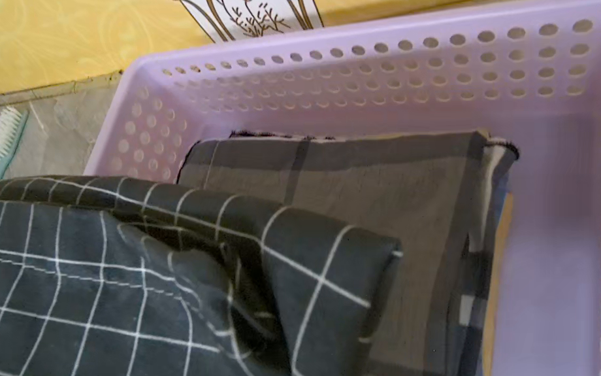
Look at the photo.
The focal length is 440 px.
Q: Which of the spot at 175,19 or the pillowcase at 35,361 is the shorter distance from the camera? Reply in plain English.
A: In the comparison between the spot at 175,19 and the pillowcase at 35,361, the closer to the camera is the pillowcase at 35,361.
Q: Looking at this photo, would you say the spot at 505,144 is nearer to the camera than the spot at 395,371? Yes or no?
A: no
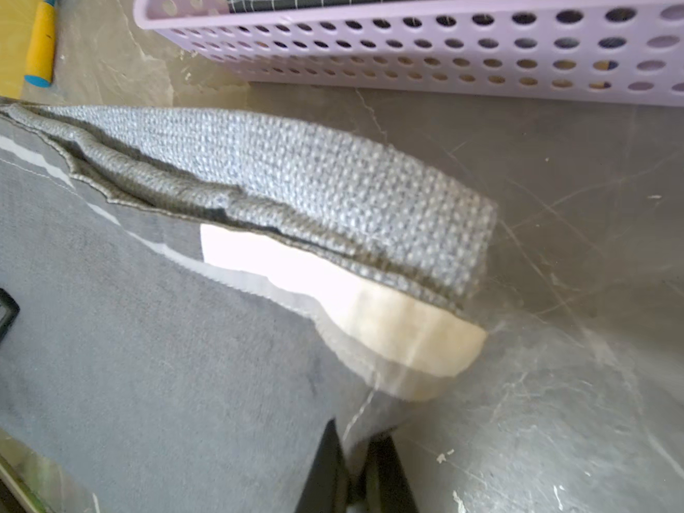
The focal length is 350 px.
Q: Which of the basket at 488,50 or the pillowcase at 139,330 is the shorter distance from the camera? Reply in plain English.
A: In the comparison between the basket at 488,50 and the pillowcase at 139,330, the closer to the camera is the basket.
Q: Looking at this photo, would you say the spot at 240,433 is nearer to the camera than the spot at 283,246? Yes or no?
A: no
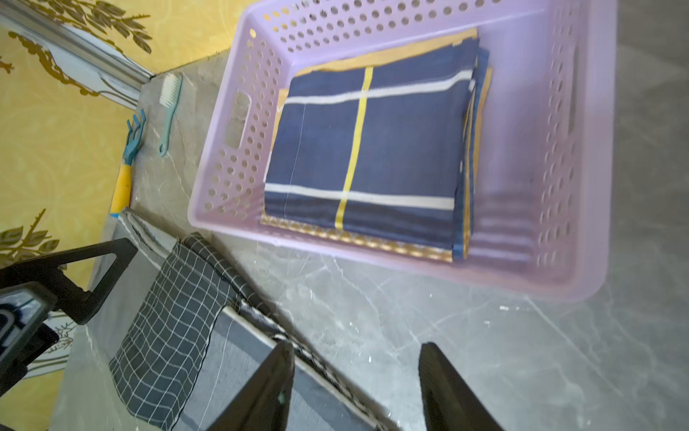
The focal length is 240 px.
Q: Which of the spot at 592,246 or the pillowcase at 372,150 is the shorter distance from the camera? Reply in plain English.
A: In the comparison between the spot at 592,246 and the pillowcase at 372,150, the closer to the camera is the spot at 592,246.
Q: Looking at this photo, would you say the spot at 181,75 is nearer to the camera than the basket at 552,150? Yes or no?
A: no
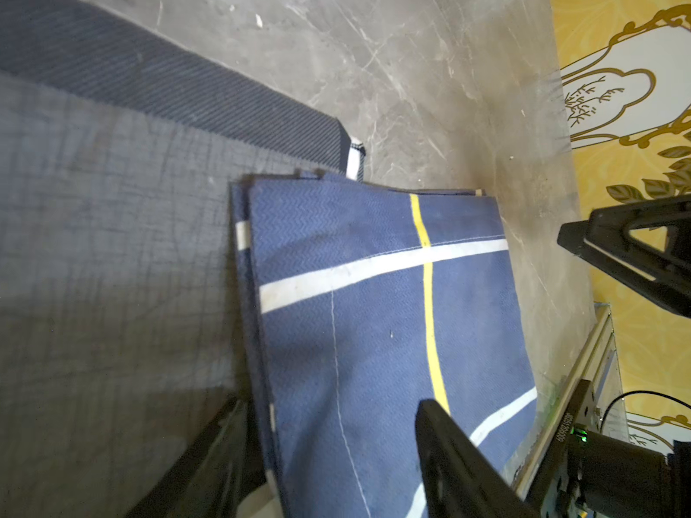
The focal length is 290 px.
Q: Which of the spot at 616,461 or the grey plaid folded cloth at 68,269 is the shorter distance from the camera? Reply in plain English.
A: In the comparison between the spot at 616,461 and the grey plaid folded cloth at 68,269, the closer to the camera is the grey plaid folded cloth at 68,269.
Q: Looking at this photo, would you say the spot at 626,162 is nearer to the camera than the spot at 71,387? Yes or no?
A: no
